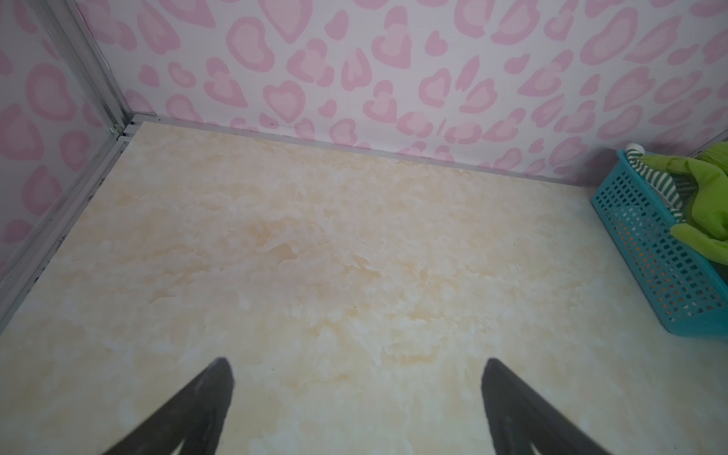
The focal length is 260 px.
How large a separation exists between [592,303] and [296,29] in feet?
2.053

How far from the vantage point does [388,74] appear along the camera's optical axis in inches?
17.07

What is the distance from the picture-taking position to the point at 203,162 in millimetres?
410

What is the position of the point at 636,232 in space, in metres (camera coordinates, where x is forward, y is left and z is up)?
(0.482, -0.495, -0.009)

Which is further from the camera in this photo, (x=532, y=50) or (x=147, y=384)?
(x=532, y=50)

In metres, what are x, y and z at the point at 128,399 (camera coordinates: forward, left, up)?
(0.242, 0.231, -0.158)

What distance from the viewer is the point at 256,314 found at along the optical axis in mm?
309

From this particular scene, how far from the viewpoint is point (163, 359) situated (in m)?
0.264

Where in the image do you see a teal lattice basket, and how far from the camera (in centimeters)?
(646, 252), 46.6 centimeters

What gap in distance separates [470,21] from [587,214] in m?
0.448

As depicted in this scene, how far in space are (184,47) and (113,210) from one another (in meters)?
0.252

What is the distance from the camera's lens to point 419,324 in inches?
13.77

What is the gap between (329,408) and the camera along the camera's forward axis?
27.7 centimetres

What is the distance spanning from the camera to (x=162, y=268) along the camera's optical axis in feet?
1.022

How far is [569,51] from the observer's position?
425 mm

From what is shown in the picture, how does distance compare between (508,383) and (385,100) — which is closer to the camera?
(508,383)

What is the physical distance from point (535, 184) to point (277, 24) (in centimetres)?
58.0

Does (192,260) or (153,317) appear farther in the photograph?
(192,260)
